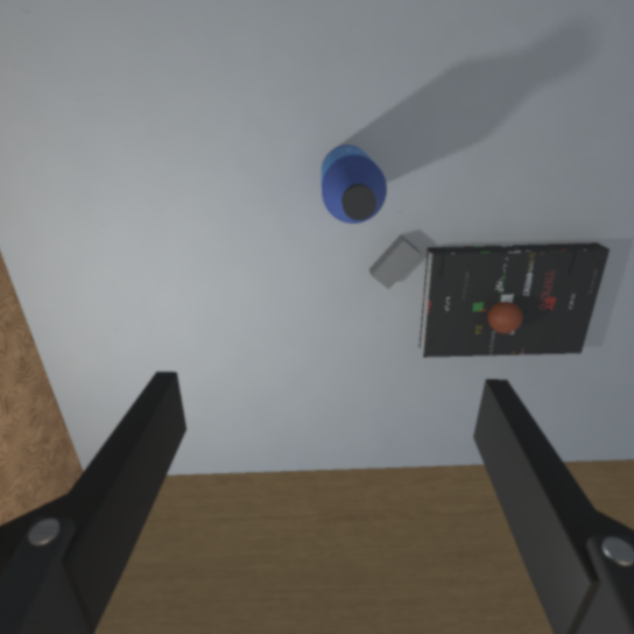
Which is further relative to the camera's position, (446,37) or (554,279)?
(554,279)

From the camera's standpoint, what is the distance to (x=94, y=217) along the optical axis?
0.58 metres

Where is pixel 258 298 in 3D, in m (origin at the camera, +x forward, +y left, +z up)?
(0.637, 0.085, 0.026)

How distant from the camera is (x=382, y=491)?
5.945ft

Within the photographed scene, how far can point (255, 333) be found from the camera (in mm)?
662

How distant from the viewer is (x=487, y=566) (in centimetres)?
202.5

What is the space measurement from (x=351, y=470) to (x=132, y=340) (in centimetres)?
130.5

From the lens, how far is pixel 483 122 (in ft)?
1.75

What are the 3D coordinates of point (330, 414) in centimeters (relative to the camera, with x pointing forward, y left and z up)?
(72.8, -2.2, -16.1)

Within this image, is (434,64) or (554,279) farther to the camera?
(554,279)

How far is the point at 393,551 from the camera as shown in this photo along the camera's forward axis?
6.490ft

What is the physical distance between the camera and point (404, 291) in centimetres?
63.2

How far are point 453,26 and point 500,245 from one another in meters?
0.27

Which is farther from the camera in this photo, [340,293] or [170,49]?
[340,293]

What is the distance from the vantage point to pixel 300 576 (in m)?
2.05

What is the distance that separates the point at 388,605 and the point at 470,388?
1.95 meters

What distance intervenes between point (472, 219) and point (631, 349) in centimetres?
33.9
